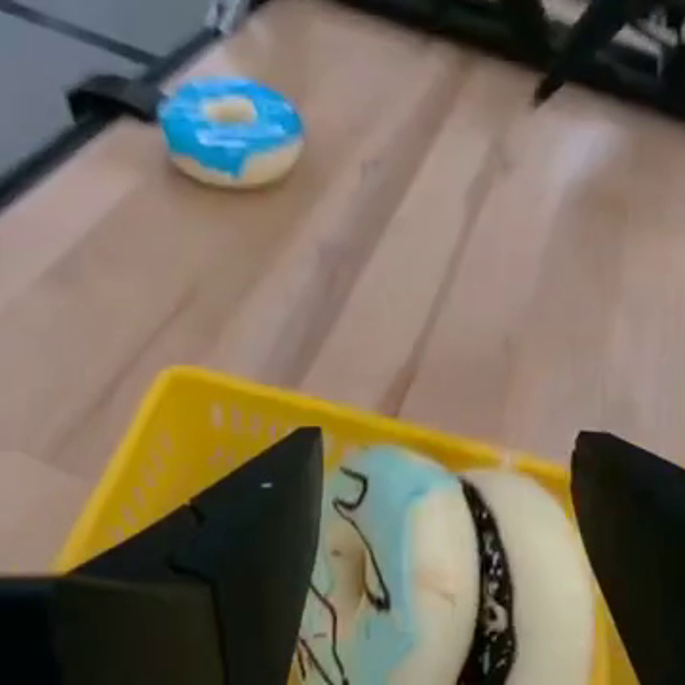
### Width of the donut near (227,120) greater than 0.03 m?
Yes.

